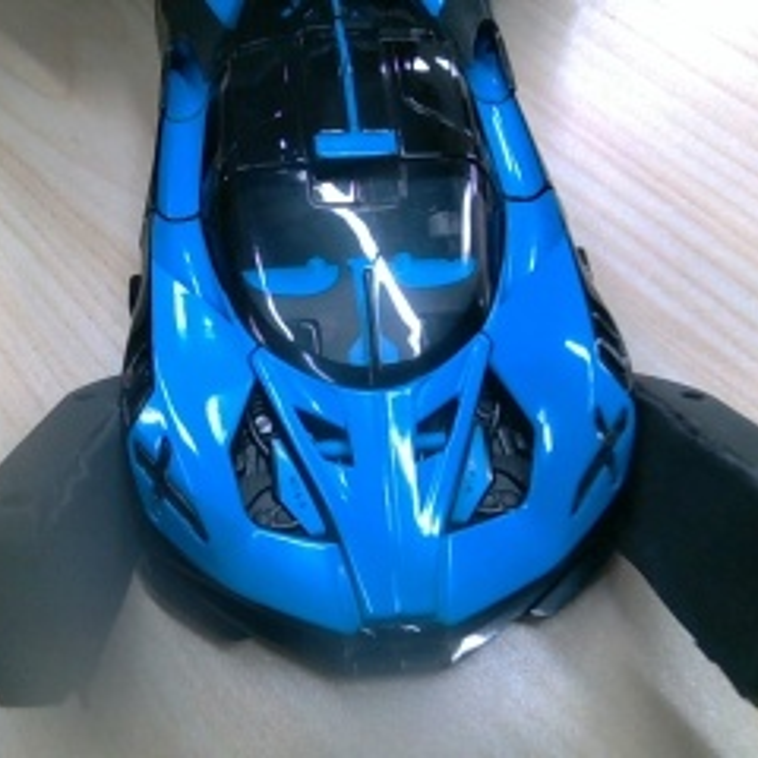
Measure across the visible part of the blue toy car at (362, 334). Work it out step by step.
Actual span ≈ 5.9 cm
Opposite edges: (131, 334), (617, 334)
Apparent span = 617 − 131 = 486 px
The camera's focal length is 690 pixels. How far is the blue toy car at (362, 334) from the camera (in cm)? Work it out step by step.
Depth = focal length × actual span / apparent span = 690 × 5.9 / 486 = 8.4 cm
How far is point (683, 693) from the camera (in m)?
0.092
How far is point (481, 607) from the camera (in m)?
0.083
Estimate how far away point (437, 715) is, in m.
0.091
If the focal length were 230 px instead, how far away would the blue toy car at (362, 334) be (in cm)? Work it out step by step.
Depth = focal length × actual span / apparent span = 230 × 5.9 / 486 = 2.8 cm
